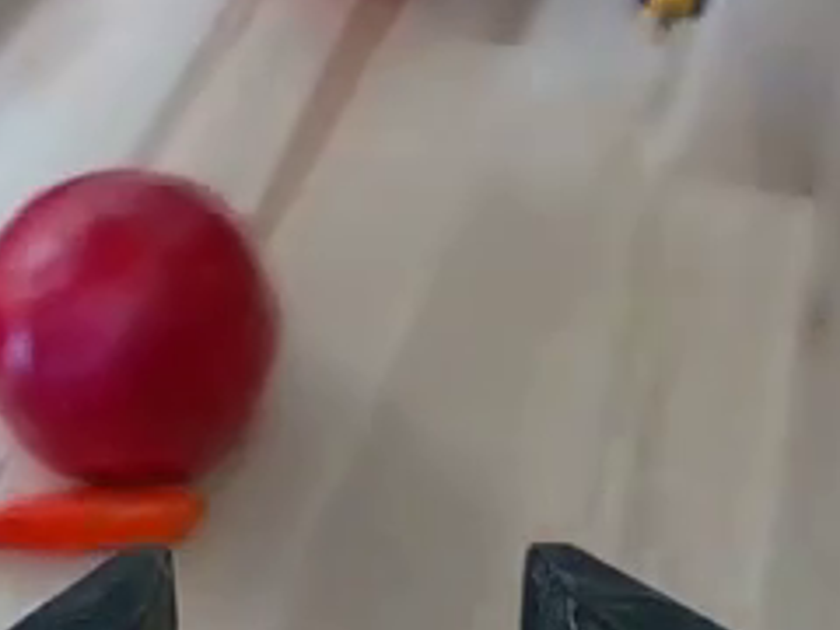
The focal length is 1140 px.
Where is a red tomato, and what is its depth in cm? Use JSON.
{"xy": [124, 302], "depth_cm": 22.2}
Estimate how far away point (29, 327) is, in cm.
22.2
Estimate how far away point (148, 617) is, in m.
0.09
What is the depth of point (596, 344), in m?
0.28
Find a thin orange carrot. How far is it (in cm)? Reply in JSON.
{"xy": [85, 519], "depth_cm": 24.5}
